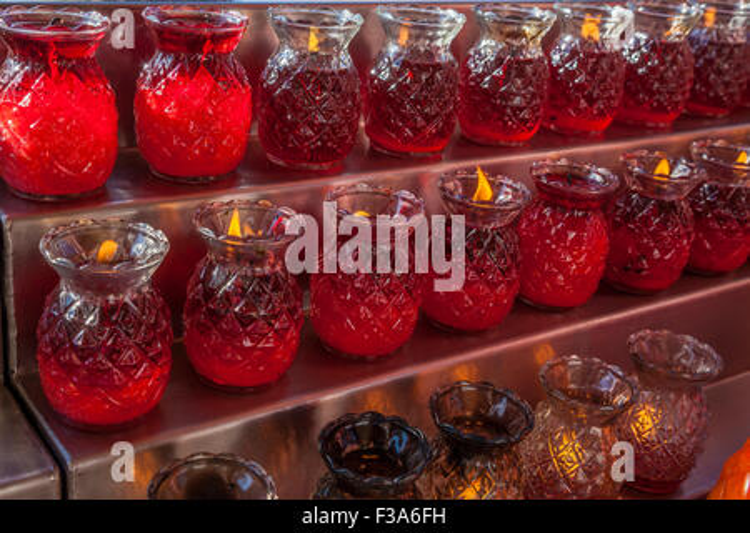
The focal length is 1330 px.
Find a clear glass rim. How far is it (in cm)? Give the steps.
Pixel: (109, 225)
Endpoints: (39, 244), (169, 245)
Span in the image = √((169 - 39)² + (245 - 244)²) = 130 px
Real span ≈ 6.8 cm
Distance from the camera = focal length · real span / span in the image = 1330 · 6.8 / 130 = 69.6 cm
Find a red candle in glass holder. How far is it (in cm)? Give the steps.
Pixel: (104, 323)
Endpoints: (102, 427), (105, 220)
Span in the image = √((105 - 102)² + (427 - 220)²) = 207 px
Real span ≈ 10.7 cm
Distance from the camera = focal length · real span / span in the image = 1330 · 10.7 / 207 = 68.7 cm
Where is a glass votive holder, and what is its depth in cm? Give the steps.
Pixel: (212, 478)
Endpoints: (149, 483), (272, 480)
Span in the image = √((272 - 149)² + (483 - 480)²) = 123 px
Real span ≈ 6.1 cm
Distance from the camera = focal length · real span / span in the image = 1330 · 6.1 / 123 = 66.0 cm
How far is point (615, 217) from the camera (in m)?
0.914
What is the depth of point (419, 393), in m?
0.820
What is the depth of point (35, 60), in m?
0.710
